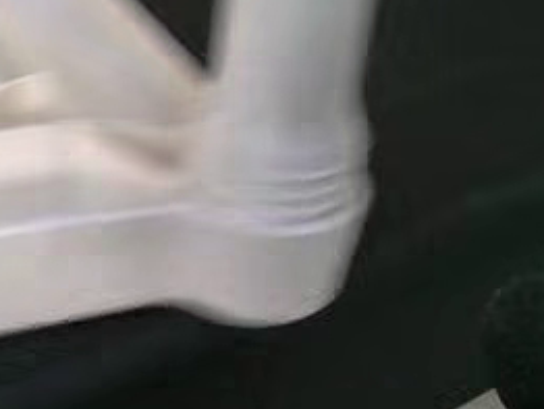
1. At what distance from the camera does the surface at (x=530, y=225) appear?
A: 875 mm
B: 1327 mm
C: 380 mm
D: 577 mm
C
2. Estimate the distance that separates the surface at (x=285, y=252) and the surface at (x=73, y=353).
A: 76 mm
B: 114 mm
A
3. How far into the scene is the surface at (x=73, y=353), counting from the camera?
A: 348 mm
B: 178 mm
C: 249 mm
C
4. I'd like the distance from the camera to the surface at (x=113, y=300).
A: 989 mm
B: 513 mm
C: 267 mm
C
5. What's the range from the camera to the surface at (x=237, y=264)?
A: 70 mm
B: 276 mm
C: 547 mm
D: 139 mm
B
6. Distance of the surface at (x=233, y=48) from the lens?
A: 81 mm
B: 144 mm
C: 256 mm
C
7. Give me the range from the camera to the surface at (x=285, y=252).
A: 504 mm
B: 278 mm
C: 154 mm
B
